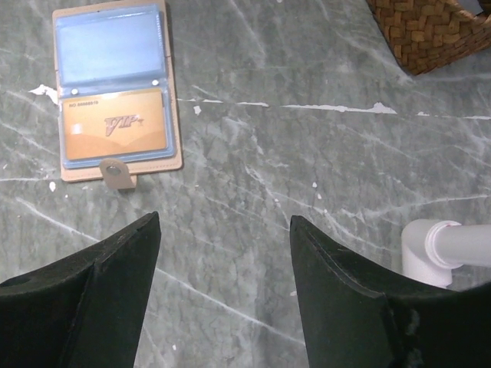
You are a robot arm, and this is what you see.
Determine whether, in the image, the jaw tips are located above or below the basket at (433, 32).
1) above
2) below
2

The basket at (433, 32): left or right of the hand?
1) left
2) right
2

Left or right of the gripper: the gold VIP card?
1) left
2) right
1

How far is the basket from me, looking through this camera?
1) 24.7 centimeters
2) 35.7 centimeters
1

